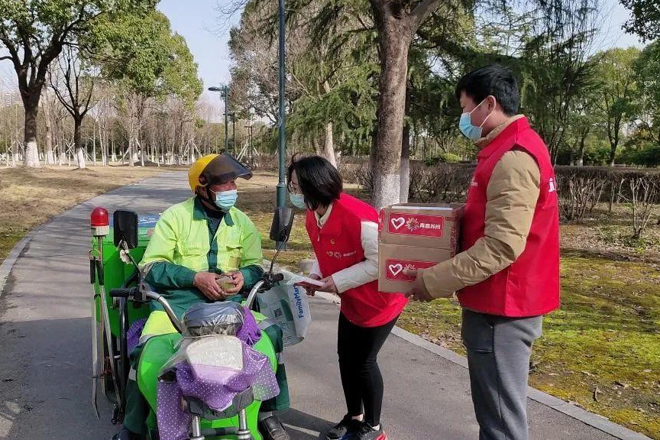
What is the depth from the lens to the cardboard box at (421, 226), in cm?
236.3
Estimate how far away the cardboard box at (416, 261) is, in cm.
242.4
